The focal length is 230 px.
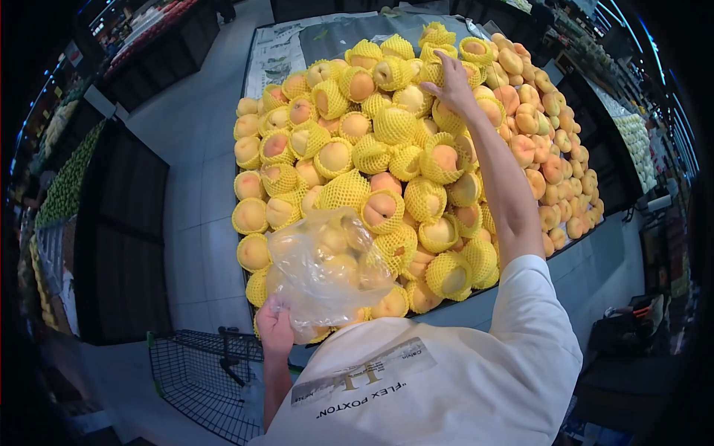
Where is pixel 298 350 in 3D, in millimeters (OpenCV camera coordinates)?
(-175, 366, 607)

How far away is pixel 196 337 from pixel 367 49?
1.325 metres

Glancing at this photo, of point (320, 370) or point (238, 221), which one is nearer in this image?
point (320, 370)

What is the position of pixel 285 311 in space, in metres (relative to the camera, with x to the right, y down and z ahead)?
(-0.115, 0.134, 0.345)

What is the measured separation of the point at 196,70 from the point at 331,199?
2783 millimetres

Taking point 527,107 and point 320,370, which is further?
point 527,107

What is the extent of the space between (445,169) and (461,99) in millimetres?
141

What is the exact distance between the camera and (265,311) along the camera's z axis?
33.8cm

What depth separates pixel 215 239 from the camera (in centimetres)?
140.4

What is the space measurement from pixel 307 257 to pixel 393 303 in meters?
0.280

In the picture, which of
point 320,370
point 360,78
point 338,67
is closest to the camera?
point 320,370

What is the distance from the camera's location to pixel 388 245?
43.3 centimetres

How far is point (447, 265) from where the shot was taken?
1.393 ft

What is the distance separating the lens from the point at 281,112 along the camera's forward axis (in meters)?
0.505

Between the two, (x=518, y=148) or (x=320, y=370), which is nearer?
(x=320, y=370)

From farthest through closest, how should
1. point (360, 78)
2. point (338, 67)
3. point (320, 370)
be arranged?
point (338, 67)
point (360, 78)
point (320, 370)

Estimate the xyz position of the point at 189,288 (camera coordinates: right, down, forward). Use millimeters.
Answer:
(-1214, 435, 1303)

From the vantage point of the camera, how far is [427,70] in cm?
37.1

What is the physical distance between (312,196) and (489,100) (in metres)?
0.461

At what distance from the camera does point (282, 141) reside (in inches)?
19.27

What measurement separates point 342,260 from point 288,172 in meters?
0.231

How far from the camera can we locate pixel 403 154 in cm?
44.2

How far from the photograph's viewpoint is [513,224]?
0.282 metres
